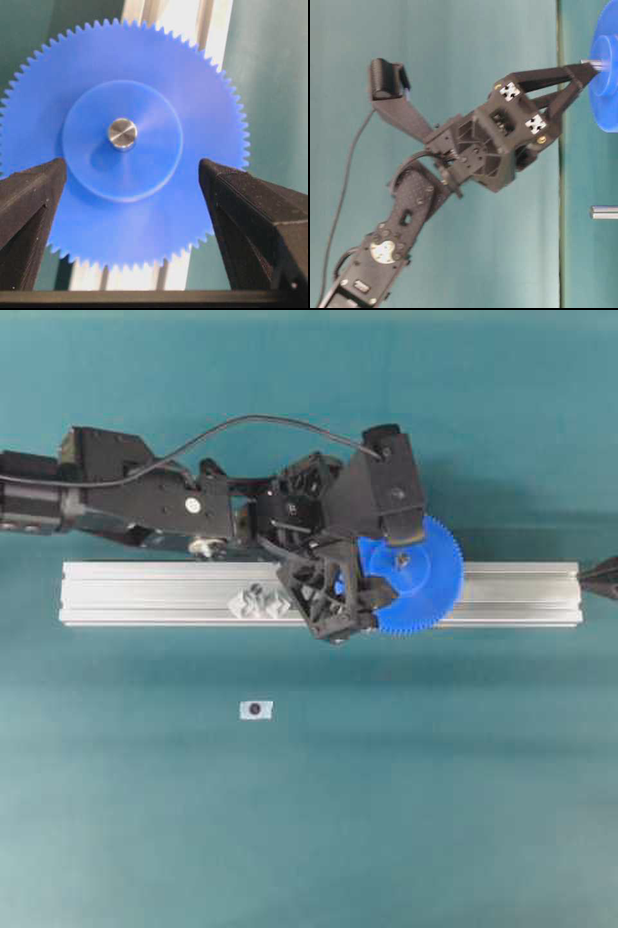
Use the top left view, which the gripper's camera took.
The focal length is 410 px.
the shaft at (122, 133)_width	0.010 m
